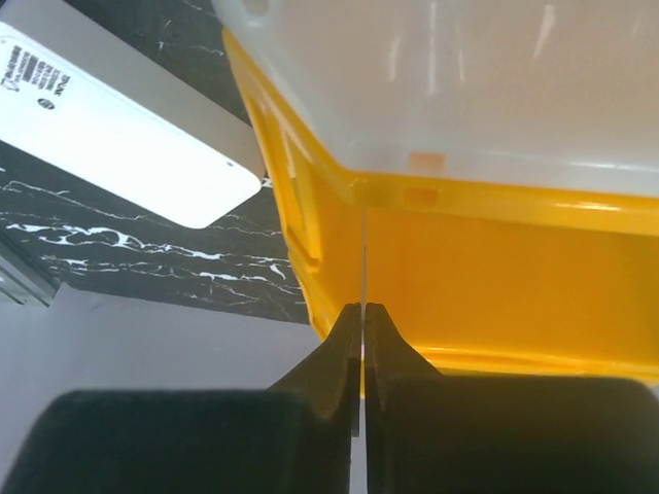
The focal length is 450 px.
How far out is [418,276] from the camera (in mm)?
197

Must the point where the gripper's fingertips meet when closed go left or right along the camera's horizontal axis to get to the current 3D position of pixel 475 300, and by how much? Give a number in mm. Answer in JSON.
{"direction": "right", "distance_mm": 58}

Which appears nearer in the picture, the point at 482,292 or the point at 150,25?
the point at 150,25

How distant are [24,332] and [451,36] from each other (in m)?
0.488

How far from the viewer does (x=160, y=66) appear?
0.585 ft

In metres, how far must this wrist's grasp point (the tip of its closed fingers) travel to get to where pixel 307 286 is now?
0.076

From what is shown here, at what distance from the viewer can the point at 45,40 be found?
0.154 metres

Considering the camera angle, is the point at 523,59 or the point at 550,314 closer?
the point at 523,59

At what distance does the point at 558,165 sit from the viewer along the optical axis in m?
0.081

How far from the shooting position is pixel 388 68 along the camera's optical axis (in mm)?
84

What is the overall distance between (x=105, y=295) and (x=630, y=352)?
0.444m

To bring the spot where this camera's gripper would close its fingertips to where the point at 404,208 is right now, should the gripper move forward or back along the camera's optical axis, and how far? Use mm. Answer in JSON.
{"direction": "back", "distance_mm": 52}

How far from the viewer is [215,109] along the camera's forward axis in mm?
190

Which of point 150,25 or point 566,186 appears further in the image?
point 150,25

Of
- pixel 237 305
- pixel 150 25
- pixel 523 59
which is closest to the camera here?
pixel 523 59

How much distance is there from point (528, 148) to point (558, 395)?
61 mm

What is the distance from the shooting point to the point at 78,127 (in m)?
0.184

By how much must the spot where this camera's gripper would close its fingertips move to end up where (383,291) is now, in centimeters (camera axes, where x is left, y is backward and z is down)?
(-1.8, -4.6, 0.0)

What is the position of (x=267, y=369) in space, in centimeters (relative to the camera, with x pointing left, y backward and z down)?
(5.7, -42.4, 11.5)

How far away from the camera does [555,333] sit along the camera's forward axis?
183 mm

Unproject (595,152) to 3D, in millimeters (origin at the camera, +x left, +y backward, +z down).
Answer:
(-50, -79, -18)

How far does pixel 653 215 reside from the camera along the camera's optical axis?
3.36 inches

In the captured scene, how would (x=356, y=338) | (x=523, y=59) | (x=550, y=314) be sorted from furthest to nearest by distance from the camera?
(x=550, y=314), (x=356, y=338), (x=523, y=59)

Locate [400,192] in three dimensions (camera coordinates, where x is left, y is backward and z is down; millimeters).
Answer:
(-15, -93, -11)

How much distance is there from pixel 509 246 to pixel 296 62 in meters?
0.144

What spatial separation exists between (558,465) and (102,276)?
0.410m

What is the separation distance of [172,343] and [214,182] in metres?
0.275
